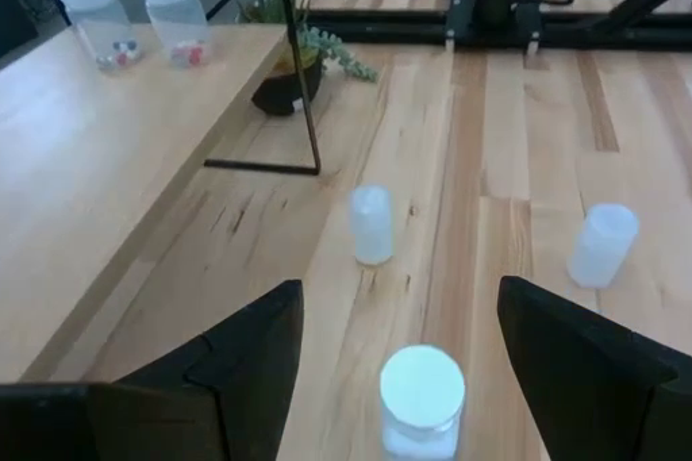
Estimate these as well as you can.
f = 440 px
Q: For the translucent bottle @ <95, 10> to end up horizontally centred in the image, which way sideways does it need to move?
A: Right
Q: In the wrist camera image, does the translucent bottle @ <95, 10> need to be moved right or left to be at the chunky white bottle @ <606, 238>?
A: Right
Q: Which way does the round cap @ <423, 388> need to move relative to the camera to reach the chunky white bottle @ <606, 238>, farther or closer?
A: Farther
Q: Is the width of the round cap @ <423, 388> smaller than 2 centimetres? Answer yes or no.
A: No
Q: On screen, is the round cap @ <423, 388> positioned down or up compared with the translucent bottle @ <95, 10>?
A: Down
Q: The round cap @ <423, 388> doesn't move. Which way, right or left, does the translucent bottle @ <95, 10> need to travel in the image to reach it?
A: Right
Q: To be placed on the chunky white bottle @ <606, 238>, does the translucent bottle @ <95, 10> have to go down or up in the frame?
A: Down
